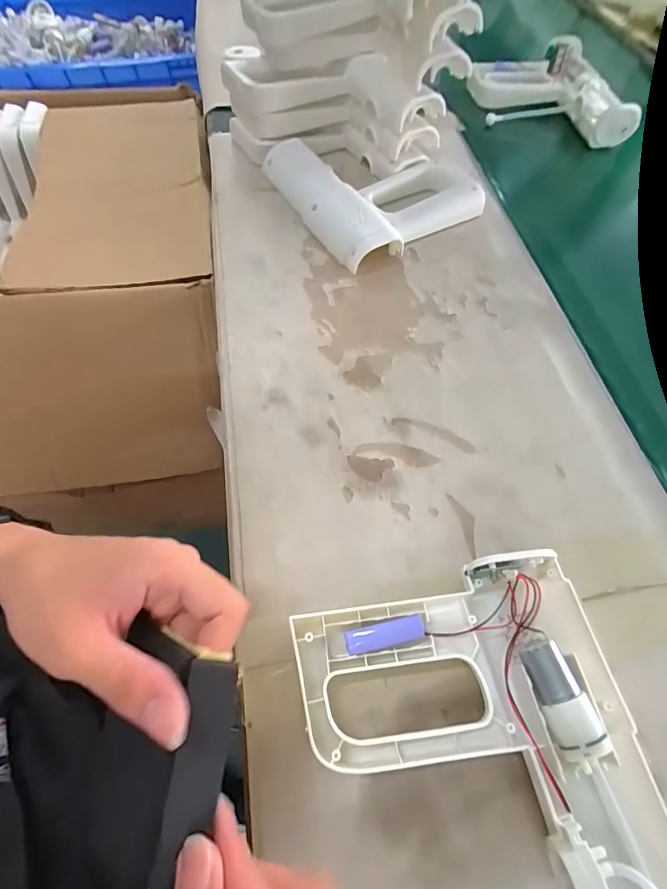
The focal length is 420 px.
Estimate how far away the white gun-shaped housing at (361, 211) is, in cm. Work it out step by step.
Opposite edges: (262, 168), (485, 203)
Actual size ≈ 26.3 cm
Apparent size = sqrt((485 - 262)^2 + (203 - 168)^2) = 226 px
Distance from the camera = focal length * actual size / apparent size = 420 * 26.3 / 226 = 48.9 cm
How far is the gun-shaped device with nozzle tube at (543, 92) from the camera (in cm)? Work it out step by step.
Opposite edges: (467, 76), (642, 116)
Actual size ≈ 25.7 cm
Apparent size = sqrt((642 - 467)^2 + (116 - 76)^2) = 180 px
Distance from the camera = focal length * actual size / apparent size = 420 * 25.7 / 180 = 60.0 cm
